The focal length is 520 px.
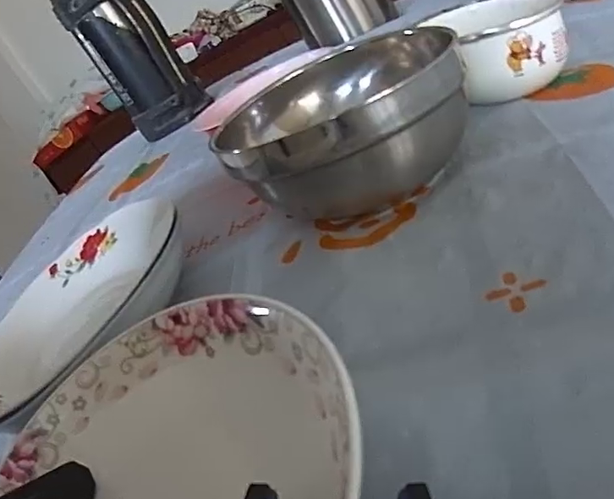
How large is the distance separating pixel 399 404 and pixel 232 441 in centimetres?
5.7

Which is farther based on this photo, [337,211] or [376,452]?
[337,211]

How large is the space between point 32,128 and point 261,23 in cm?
182.9

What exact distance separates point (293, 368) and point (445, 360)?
0.047m

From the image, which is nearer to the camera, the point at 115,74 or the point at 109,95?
the point at 115,74

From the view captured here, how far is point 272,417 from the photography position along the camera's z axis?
6.14 inches

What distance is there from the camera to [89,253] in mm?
346

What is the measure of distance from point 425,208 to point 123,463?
0.164 meters

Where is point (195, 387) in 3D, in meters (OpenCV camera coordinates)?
(-0.042, 0.051, 0.187)

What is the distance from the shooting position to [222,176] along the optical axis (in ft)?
1.356

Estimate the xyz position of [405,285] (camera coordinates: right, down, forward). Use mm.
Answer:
(36, 13, 189)

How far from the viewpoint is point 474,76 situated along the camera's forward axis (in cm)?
26.5

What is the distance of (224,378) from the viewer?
0.181 m

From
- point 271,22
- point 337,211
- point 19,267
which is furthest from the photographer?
point 271,22

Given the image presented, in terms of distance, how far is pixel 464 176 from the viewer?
0.759ft

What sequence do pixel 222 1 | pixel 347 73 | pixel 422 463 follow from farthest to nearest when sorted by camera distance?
pixel 222 1 → pixel 347 73 → pixel 422 463

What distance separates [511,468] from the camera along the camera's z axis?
0.366 feet

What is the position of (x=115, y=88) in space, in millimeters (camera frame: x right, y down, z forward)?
(-276, -247, 701)

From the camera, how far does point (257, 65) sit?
0.822 metres

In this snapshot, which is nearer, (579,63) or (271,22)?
(579,63)

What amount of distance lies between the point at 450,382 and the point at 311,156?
10.2cm

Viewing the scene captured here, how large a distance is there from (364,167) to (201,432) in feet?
0.387

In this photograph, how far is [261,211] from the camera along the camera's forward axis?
31.4 cm
